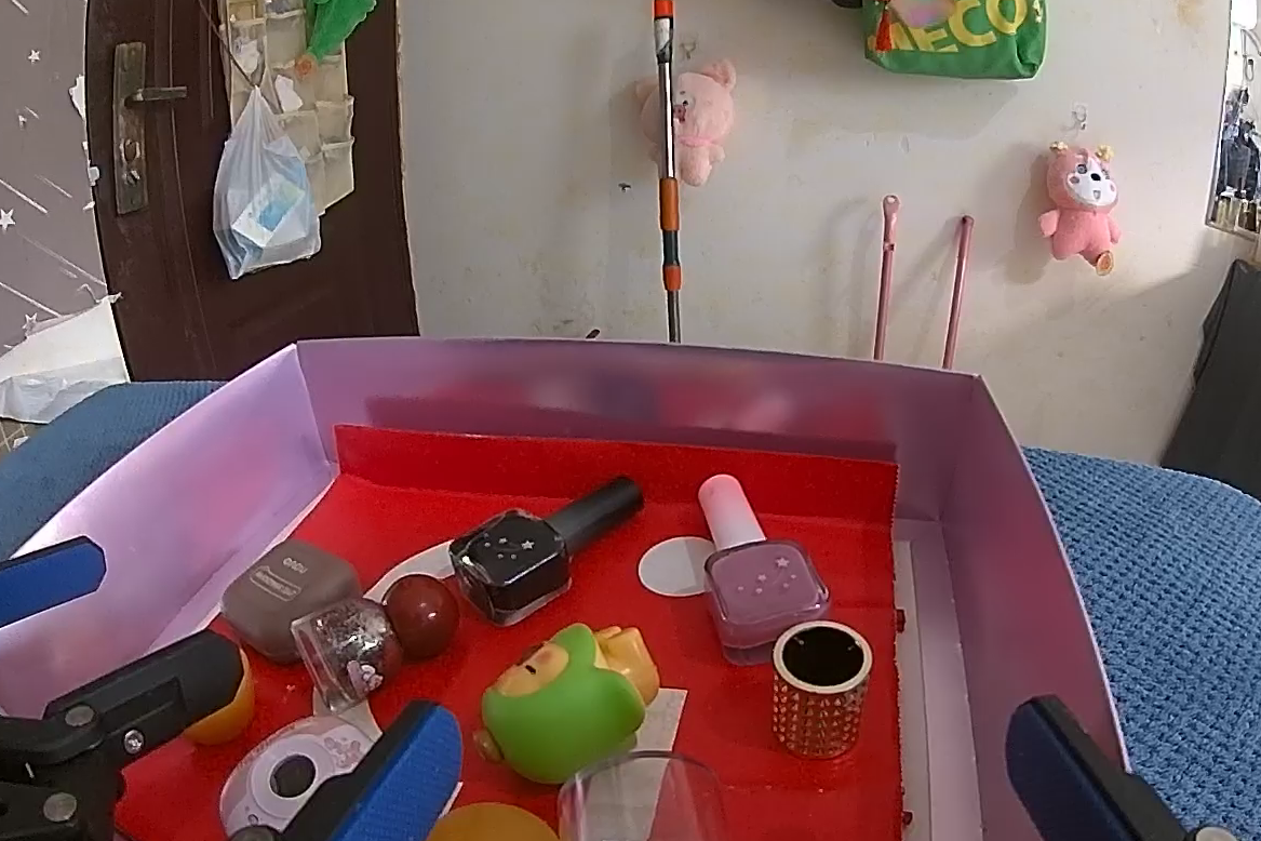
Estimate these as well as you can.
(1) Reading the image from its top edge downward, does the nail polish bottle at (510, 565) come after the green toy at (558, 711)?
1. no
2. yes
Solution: 1. no
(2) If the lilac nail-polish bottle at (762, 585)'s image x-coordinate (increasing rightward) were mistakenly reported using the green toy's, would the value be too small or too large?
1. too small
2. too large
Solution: 1. too small
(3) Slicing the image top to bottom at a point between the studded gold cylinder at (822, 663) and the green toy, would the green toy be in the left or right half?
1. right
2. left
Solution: 2. left
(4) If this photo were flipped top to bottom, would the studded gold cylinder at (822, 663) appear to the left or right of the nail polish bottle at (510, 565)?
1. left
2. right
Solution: 2. right
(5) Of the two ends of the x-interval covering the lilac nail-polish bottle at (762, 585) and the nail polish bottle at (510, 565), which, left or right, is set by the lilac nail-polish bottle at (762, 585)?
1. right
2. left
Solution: 1. right
